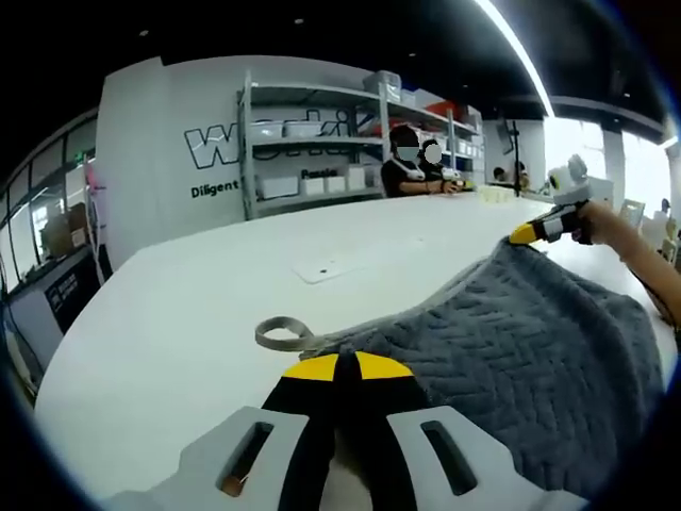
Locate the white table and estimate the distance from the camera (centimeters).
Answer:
(159, 319), 20.9 centimeters

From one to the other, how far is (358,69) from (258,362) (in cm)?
369.4

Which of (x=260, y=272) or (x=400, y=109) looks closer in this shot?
(x=260, y=272)

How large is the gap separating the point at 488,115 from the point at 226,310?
636.0cm

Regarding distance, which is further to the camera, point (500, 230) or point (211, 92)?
point (211, 92)

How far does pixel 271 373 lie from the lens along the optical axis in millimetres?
153

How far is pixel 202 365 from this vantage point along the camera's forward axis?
0.153 metres

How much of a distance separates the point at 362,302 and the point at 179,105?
266.5 centimetres

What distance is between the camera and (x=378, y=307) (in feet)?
0.770

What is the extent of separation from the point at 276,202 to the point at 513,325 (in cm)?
212.8

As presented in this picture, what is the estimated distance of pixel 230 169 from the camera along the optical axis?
2.064m

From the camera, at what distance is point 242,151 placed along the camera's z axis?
2.060m

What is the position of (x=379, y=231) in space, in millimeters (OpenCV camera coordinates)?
(80, -57, 525)

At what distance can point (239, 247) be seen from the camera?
1.582ft

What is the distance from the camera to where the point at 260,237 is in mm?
547

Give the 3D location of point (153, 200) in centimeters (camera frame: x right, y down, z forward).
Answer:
(-191.2, -55.3, 160.9)

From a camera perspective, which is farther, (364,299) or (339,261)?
(339,261)

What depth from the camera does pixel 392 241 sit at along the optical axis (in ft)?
1.474

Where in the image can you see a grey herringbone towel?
(511, 341)
